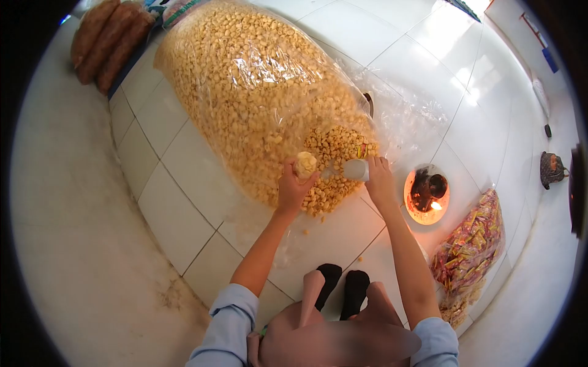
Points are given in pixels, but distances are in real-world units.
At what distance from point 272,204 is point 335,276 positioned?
29.2cm

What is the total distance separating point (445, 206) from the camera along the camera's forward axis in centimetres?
48.9

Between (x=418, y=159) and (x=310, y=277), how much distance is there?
1.630ft

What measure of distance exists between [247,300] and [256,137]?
1.202 ft

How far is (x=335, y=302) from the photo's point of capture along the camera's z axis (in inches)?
19.80

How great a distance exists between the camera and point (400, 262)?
0.966ft

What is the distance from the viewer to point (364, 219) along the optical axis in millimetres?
531

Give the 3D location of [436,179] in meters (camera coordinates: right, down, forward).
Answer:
(0.426, -0.034, 0.456)

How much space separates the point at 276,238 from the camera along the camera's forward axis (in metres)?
0.374

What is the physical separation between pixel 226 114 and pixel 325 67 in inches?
11.11

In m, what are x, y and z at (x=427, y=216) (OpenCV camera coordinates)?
(0.430, 0.085, 0.504)

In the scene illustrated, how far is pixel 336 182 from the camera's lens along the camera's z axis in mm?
535

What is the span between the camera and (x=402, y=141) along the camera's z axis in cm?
49.1

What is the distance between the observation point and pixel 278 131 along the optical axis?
46.4 centimetres

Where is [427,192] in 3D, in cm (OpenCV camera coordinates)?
(38.7, 0.5, 46.0)

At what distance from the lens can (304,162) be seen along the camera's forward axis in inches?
13.89

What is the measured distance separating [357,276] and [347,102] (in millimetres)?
525
